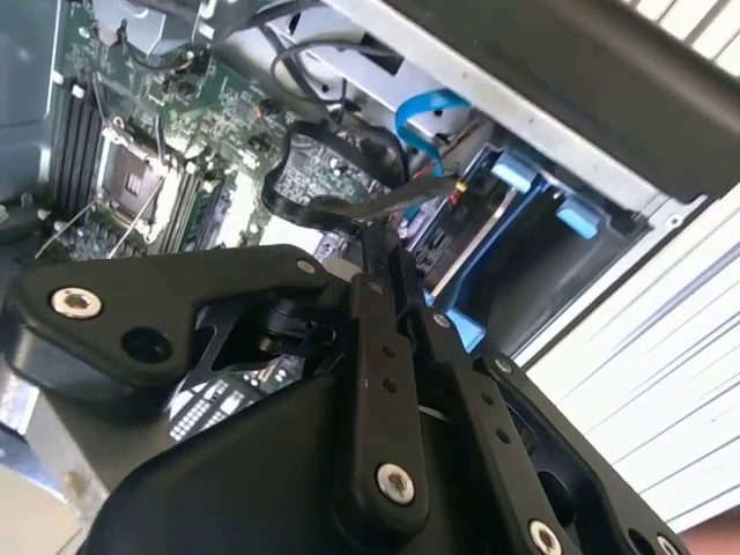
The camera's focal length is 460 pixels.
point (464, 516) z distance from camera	73 mm
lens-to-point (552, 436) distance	99 mm
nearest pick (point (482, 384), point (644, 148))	point (482, 384)
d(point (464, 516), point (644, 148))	136 mm
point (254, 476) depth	64 mm
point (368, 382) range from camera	82 mm
